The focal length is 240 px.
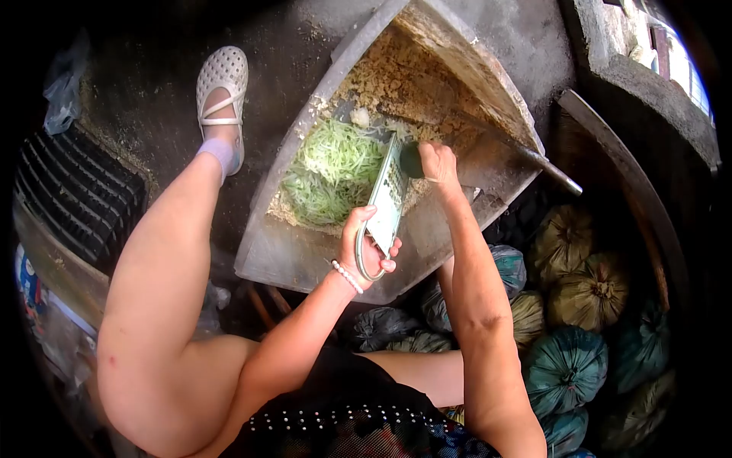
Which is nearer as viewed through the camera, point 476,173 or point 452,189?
point 452,189

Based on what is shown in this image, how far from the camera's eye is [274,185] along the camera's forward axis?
0.842 feet

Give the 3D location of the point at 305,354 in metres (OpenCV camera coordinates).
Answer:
(-0.082, 0.166, 0.252)

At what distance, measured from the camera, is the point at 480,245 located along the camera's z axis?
303 millimetres

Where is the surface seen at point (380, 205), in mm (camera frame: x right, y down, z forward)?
(15, -25, 349)

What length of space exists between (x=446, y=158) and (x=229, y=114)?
34.4 centimetres

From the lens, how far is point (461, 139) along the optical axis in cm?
46.8

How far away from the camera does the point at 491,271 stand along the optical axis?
0.287 metres

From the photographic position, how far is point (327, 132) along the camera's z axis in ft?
1.220

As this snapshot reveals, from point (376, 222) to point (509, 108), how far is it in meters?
0.262

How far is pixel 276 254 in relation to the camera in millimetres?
435

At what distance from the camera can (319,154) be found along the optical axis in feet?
1.280

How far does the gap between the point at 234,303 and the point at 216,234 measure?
0.359m

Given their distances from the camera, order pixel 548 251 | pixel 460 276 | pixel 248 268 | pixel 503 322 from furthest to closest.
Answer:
pixel 548 251, pixel 248 268, pixel 460 276, pixel 503 322

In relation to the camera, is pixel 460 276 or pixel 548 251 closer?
pixel 460 276

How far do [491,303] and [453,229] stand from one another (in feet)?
0.399

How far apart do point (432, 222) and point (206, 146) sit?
1.476 feet

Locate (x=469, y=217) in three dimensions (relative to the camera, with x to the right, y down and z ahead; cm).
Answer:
(14.4, -0.7, 32.0)

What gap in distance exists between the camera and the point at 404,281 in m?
0.516

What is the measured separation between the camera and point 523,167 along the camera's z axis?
13.86 inches

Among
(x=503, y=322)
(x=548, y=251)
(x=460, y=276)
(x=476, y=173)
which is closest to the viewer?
(x=503, y=322)

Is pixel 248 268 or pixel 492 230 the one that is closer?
pixel 248 268

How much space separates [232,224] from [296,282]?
0.770 feet
